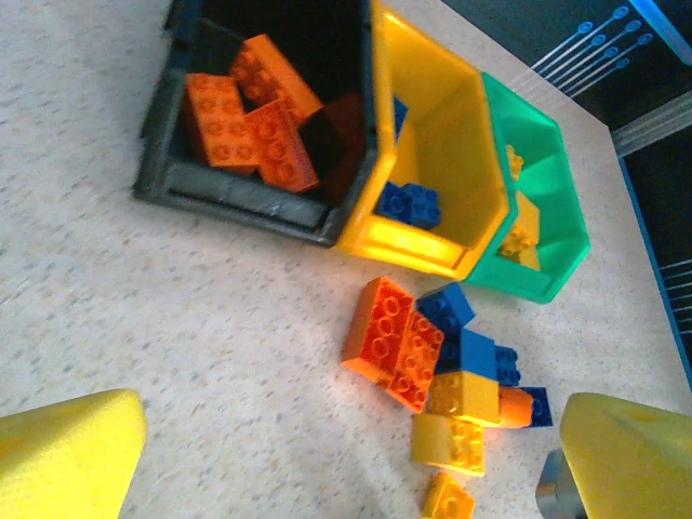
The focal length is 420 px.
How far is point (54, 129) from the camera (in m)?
0.22
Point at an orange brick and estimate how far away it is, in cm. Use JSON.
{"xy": [212, 107], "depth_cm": 25.4}
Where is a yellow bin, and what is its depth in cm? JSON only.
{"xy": [443, 151], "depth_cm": 36.8}
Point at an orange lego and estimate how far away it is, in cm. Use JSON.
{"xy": [265, 76], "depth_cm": 28.1}
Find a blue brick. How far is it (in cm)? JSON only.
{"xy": [505, 356], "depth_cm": 34.1}
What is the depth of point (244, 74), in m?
0.29
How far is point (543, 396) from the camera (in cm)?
35.3
